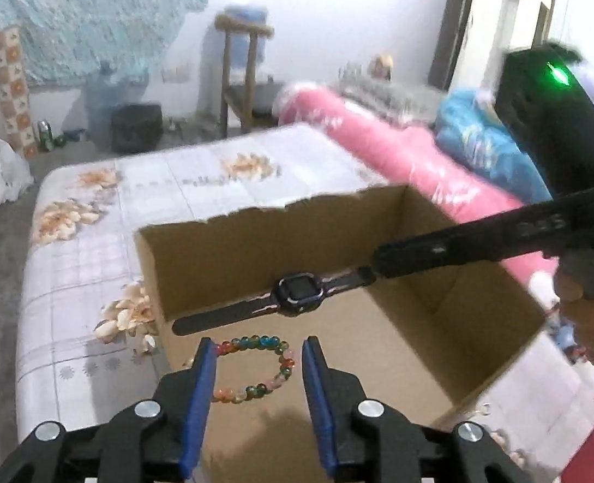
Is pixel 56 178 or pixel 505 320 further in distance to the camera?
pixel 56 178

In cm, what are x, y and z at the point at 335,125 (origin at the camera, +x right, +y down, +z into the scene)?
(9.2, -26.6, 73.5)

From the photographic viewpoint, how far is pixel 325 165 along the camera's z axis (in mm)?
607

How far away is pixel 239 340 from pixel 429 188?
1.419ft

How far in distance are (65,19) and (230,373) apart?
1.963 meters

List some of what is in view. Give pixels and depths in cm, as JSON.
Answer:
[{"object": "flowered cloth", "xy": [82, 267], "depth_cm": 33.6}, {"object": "box", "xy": [497, 300], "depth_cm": 28.3}]

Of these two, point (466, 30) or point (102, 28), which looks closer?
point (102, 28)

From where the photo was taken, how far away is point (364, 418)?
0.074 meters

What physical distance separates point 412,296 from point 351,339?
0.360 ft

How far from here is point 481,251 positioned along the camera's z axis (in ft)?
0.451

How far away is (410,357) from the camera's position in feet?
1.039

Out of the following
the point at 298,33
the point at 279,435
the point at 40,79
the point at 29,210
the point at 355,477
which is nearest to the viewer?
the point at 355,477

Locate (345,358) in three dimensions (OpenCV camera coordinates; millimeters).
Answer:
(48, 111, 306)

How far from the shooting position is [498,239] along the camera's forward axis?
0.412 feet

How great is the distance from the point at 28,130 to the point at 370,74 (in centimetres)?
172.3

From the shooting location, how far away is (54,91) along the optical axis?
1378 mm

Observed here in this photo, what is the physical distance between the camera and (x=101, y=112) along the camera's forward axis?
4.997 ft

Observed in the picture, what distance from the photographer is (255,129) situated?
1012 mm
